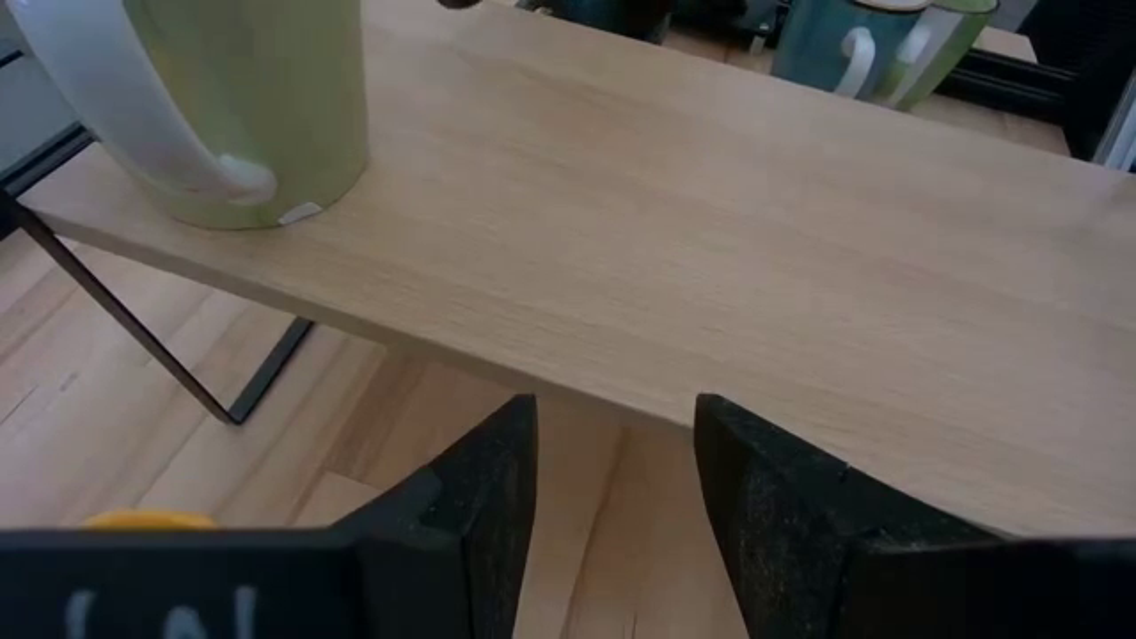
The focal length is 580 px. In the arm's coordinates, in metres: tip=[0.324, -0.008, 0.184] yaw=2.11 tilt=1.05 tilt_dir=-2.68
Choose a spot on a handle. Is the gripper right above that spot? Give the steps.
Handle: pixel (80, 34)
Where the gripper would land: (585, 523)
Offset right in the image ≈ -0.098 m
Offset up in the image ≈ 0.042 m
Image right, in the arm's axes = (cos(yaw), sin(yaw)) = (cos(2.11), sin(2.11)) = (-0.513, 0.858)
Image up, in the arm's axes = (-sin(yaw), cos(yaw)) = (-0.858, -0.513)
Move = offset right · image right + offset up · image up = -0.098 · (-0.513, 0.858) + 0.042 · (-0.858, -0.513) = (0.014, -0.106) m
Target = tip + move = (0.324, -0.008) + (0.014, -0.106) = (0.338, -0.114) m
Length of the move = √(0.014² + (-0.106)²) = 0.107 m
Lined up (within 0.02 m)? 0.107 ≥ 0.02, so no
